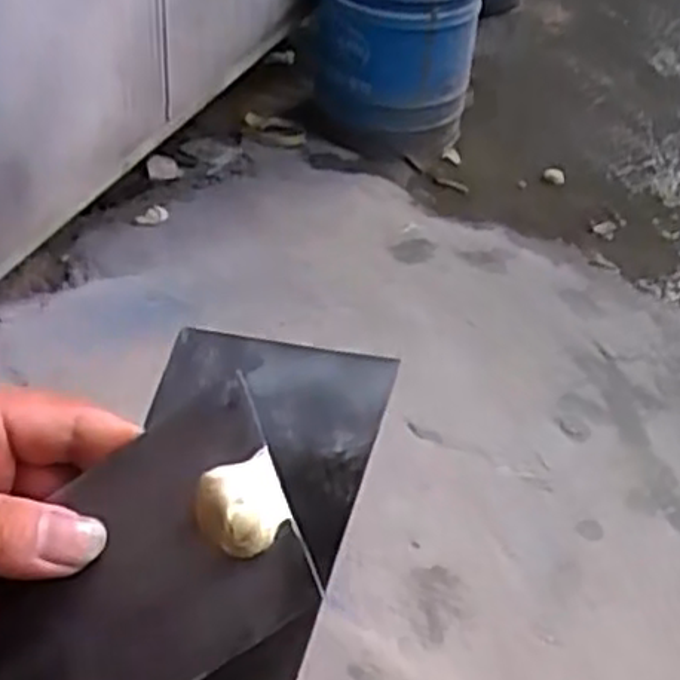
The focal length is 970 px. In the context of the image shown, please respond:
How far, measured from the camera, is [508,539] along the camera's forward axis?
36.36 inches

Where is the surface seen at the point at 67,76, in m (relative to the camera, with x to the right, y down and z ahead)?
(-0.316, -0.306, 1.123)

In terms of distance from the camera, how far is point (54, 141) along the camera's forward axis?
1139 mm

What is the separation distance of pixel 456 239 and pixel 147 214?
47.4 centimetres

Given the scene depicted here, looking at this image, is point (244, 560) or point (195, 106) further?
point (195, 106)

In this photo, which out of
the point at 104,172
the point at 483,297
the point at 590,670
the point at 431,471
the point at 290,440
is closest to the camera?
the point at 290,440

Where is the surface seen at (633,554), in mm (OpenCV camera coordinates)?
(285, 208, 938)

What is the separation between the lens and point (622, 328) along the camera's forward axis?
1.367 meters

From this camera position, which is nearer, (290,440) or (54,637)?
(54,637)

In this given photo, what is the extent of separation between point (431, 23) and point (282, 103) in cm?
38.4

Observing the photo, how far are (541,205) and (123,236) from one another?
0.692 metres

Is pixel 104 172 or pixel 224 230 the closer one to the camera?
pixel 104 172

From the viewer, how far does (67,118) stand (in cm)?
114.2

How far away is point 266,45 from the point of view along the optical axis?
1523 millimetres

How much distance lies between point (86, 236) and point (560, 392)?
0.725 m

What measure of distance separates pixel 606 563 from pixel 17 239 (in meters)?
0.712

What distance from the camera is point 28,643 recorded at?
0.964 feet

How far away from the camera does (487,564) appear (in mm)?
895

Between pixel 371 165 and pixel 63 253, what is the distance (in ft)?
1.822

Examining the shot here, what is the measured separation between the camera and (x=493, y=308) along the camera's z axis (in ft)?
4.362

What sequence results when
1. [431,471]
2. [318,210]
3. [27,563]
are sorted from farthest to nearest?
[318,210] → [431,471] → [27,563]

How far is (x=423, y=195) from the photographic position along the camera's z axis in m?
1.586

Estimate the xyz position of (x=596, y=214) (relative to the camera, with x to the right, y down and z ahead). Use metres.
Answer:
(0.427, -0.209, 1.607)
